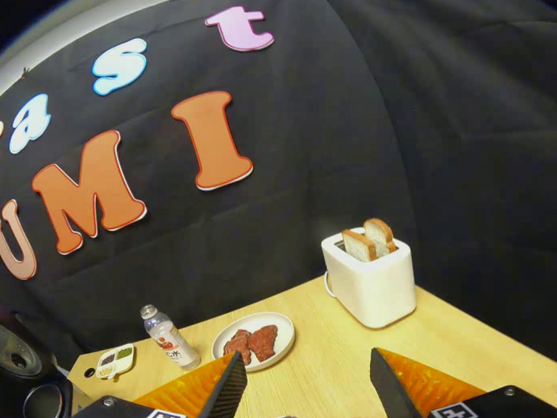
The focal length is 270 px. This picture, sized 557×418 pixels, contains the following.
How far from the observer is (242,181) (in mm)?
706

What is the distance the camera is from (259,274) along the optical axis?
754 millimetres

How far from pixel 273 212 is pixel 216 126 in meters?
0.322

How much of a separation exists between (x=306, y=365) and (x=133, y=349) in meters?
0.561

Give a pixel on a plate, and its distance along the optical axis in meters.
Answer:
[283,328], 0.507 meters

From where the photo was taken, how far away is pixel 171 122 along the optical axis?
0.641 meters

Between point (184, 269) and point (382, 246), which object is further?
point (184, 269)

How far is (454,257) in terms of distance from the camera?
0.650 meters

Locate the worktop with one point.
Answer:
[469, 348]

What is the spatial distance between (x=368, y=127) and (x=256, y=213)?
45.7 centimetres

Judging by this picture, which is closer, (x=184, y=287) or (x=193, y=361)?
(x=193, y=361)

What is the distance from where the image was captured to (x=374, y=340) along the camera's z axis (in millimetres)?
385

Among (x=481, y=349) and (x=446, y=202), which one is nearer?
(x=481, y=349)

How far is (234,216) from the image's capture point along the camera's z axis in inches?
28.21

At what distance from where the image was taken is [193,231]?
2.296 feet

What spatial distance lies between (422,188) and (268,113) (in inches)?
20.53

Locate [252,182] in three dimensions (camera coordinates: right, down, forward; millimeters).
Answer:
(-72, -83, 711)

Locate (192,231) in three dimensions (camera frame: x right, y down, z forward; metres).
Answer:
(-0.244, 0.065, 0.698)

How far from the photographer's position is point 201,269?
71.7 cm
